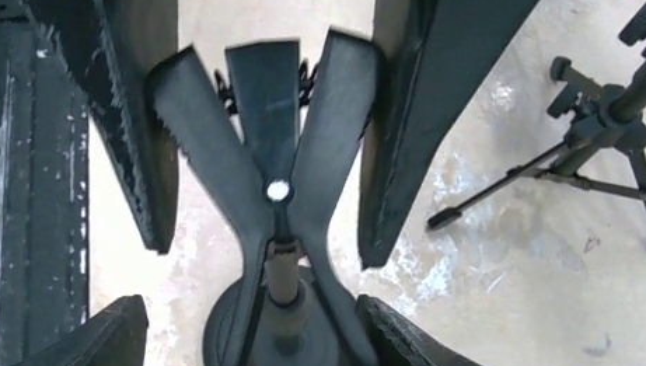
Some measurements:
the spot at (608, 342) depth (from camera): 40.6 cm
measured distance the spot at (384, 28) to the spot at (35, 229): 38.4 cm
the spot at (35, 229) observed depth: 41.7 cm
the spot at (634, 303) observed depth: 41.6 cm
